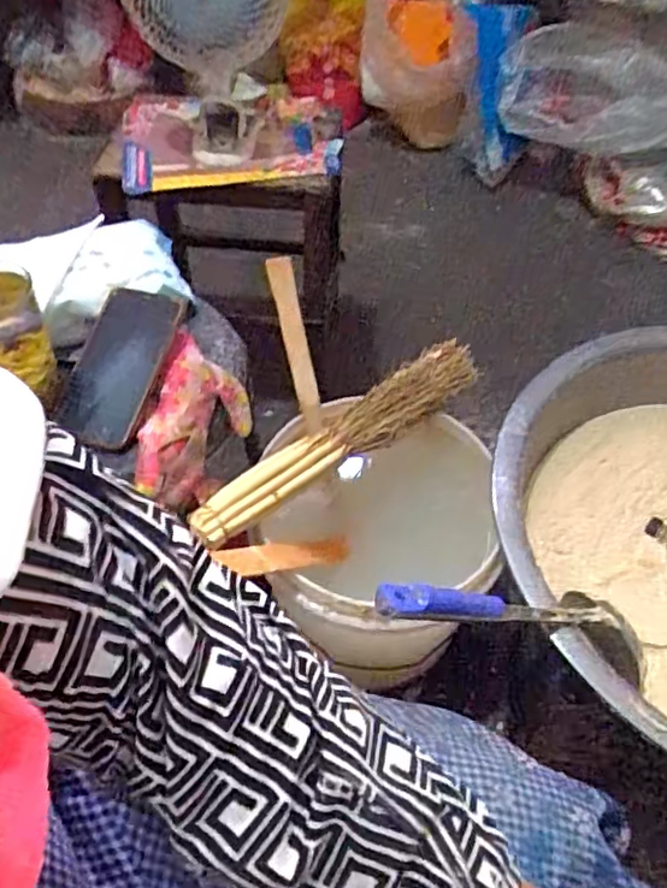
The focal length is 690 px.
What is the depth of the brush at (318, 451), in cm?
68.2
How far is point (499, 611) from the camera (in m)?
0.524
